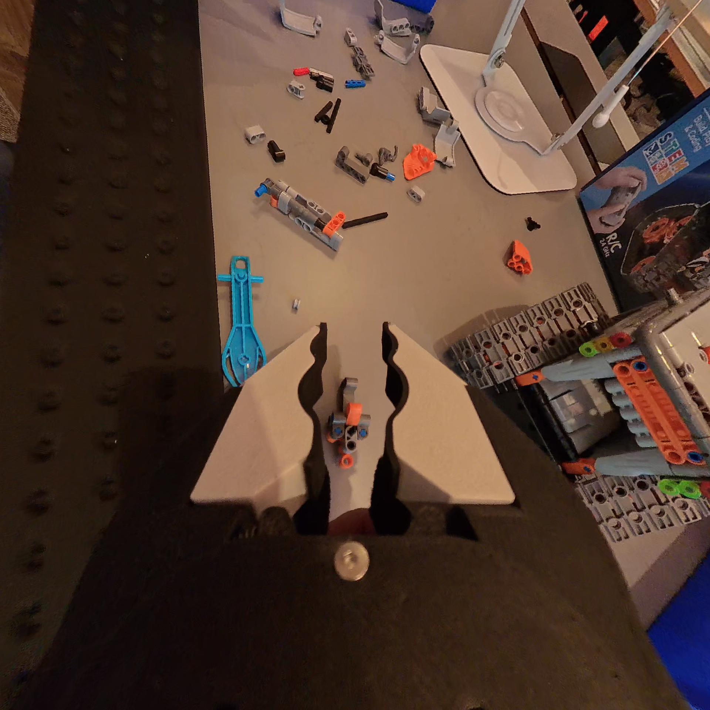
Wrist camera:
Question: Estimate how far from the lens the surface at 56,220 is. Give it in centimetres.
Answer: about 16.2 cm

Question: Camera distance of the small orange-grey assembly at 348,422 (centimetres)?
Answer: about 18.3 cm

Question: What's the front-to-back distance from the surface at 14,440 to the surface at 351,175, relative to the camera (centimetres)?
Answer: about 14.0 cm

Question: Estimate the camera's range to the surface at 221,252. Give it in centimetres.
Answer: about 20.9 cm

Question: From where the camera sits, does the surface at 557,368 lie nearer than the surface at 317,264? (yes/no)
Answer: yes

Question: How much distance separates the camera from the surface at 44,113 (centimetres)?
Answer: about 17.7 cm

